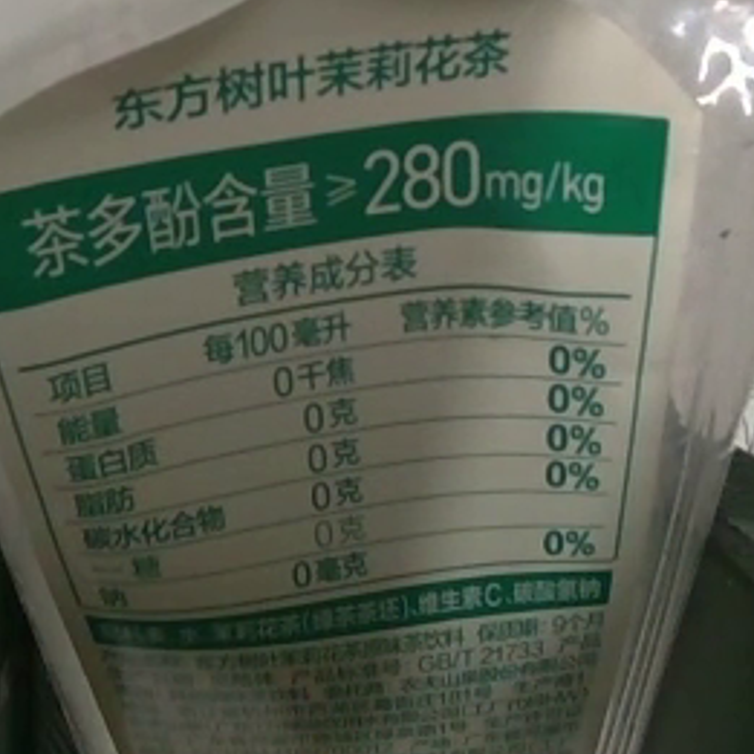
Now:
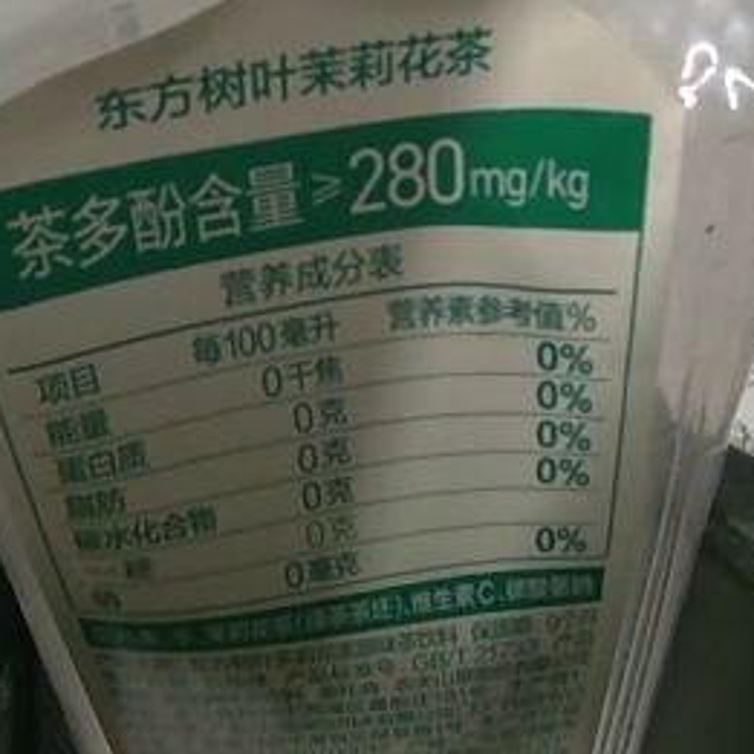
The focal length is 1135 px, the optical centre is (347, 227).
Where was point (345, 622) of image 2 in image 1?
moved
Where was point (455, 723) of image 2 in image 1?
moved
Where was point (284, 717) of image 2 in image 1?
moved
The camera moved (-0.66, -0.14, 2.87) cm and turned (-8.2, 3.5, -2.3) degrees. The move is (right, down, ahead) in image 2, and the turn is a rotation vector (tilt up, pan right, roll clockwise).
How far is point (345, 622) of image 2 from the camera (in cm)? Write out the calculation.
Same point in image 1: it moved, so can't triangulate
Depth ≈ 8.8 cm
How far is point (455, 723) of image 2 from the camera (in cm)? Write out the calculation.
Same point in image 1: it moved, so can't triangulate
Depth ≈ 9.5 cm
